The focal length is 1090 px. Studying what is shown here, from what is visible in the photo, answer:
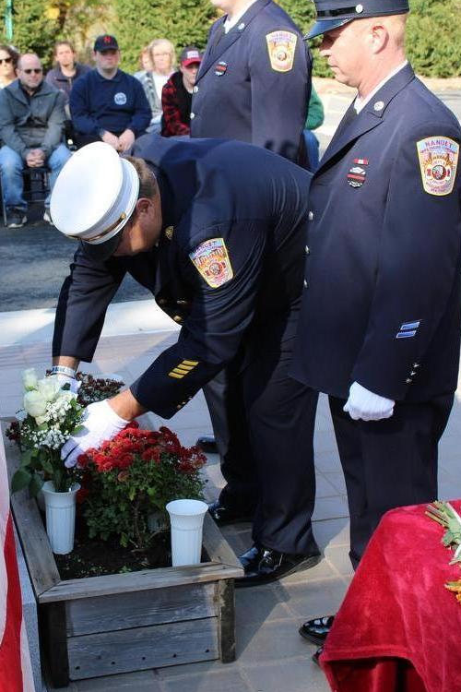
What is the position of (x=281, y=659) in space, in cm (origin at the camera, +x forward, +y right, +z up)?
(358, 17, -101)

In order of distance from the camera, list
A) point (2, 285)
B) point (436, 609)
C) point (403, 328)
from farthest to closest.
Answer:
1. point (2, 285)
2. point (403, 328)
3. point (436, 609)

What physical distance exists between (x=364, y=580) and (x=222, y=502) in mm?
2048

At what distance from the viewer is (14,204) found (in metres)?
10.3

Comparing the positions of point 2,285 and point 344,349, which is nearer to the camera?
point 344,349

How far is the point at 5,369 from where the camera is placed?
611 cm

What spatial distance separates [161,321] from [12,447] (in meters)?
3.04

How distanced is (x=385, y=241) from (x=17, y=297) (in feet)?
17.0

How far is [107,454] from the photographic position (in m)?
3.57

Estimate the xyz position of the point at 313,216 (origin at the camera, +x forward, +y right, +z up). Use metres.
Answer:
(3.39, 0.26, 0.40)

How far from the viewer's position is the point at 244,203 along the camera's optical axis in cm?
343

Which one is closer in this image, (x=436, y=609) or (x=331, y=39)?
(x=436, y=609)

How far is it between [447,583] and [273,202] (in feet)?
5.41

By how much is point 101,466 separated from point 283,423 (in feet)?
2.51

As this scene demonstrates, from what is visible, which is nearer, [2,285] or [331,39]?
[331,39]

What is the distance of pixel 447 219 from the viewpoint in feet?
10.0

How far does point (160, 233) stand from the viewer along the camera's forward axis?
333 centimetres

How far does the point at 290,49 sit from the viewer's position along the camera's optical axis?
4.66 m

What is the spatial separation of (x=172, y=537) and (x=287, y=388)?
0.73m

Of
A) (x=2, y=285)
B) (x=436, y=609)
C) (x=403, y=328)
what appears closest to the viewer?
(x=436, y=609)

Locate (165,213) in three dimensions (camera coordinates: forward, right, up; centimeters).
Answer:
(332, -20, 41)

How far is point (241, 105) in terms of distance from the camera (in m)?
4.86

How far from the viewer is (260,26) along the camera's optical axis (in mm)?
4722
